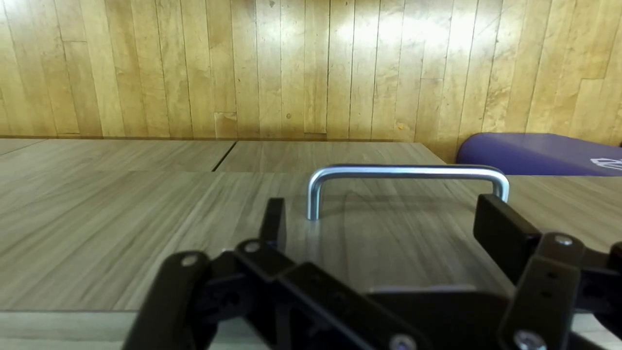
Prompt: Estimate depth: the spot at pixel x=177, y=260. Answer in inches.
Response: Around 4.2 in.

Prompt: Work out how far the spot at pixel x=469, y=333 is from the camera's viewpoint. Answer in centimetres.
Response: Around 8.3 cm.

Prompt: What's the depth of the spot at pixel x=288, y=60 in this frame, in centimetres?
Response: Around 83.8 cm.

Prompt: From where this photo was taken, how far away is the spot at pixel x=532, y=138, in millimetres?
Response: Around 821 mm.

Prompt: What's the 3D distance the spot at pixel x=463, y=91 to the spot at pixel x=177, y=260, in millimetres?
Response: Around 890 mm.

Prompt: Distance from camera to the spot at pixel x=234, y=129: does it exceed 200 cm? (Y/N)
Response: N.

